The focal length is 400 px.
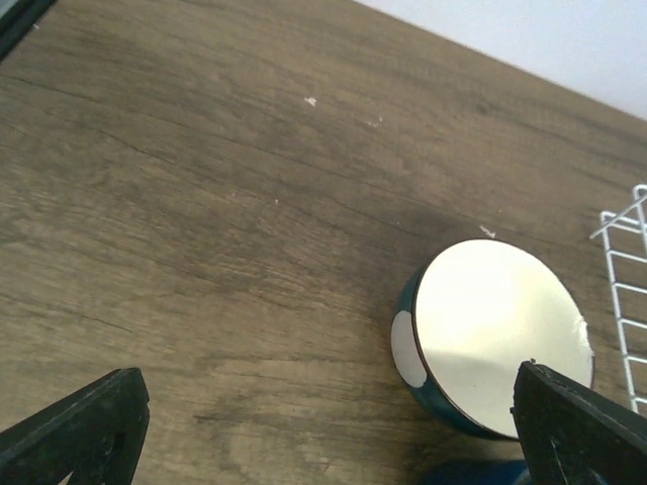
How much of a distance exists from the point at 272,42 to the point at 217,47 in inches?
1.99

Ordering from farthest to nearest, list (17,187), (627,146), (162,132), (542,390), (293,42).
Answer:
(627,146) → (293,42) → (162,132) → (17,187) → (542,390)

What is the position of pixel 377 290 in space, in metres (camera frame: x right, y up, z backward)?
(0.035, -0.031, -0.277)

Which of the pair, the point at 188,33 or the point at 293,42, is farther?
the point at 293,42

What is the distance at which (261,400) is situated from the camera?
0.23 m

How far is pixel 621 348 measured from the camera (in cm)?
31.3

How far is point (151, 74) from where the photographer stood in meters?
0.30

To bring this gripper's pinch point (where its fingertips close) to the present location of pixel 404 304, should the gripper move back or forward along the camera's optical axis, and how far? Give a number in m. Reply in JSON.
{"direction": "forward", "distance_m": 0.123}

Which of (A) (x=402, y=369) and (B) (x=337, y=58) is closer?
(A) (x=402, y=369)

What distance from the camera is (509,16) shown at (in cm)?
40.3

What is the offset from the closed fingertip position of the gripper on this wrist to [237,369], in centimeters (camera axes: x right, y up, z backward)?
(-5.3, -3.7, -13.5)

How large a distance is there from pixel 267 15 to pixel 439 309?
0.31 meters

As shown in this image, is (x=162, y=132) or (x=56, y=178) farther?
(x=162, y=132)

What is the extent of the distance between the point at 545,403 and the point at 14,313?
25.0cm

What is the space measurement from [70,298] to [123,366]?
5.0 cm

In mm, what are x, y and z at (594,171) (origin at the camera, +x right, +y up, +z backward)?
(274, 77, -402)

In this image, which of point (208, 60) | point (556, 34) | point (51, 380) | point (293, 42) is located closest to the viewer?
point (51, 380)

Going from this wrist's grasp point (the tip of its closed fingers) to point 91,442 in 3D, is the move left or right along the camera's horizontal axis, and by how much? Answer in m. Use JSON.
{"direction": "left", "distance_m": 0.045}

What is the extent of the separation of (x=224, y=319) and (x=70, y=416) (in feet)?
0.57

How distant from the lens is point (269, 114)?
0.32m

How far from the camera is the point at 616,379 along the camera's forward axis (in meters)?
0.30

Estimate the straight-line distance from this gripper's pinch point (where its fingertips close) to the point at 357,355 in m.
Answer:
0.16

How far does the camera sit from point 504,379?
0.26 m

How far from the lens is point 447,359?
26.6 cm

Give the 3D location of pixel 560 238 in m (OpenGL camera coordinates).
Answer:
(0.206, 0.006, -0.347)

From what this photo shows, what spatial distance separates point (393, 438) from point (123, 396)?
193 mm

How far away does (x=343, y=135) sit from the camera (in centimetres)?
33.0
